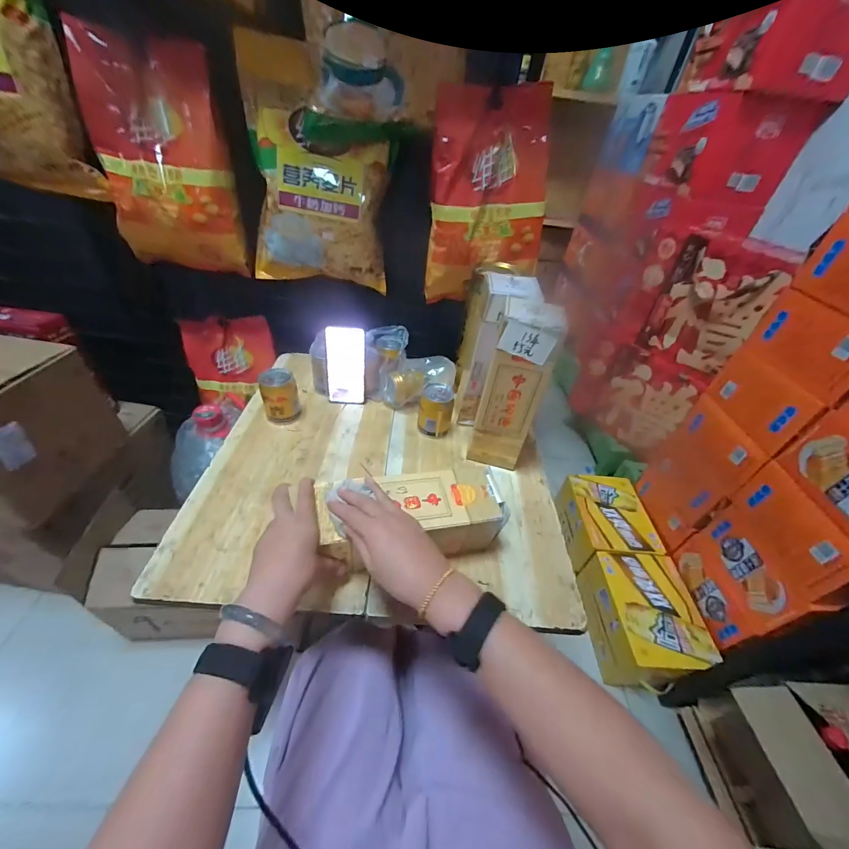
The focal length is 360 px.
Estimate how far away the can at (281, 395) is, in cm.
67.8
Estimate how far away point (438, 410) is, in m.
0.665
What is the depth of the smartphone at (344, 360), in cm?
71.6
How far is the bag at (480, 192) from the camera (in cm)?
69.4
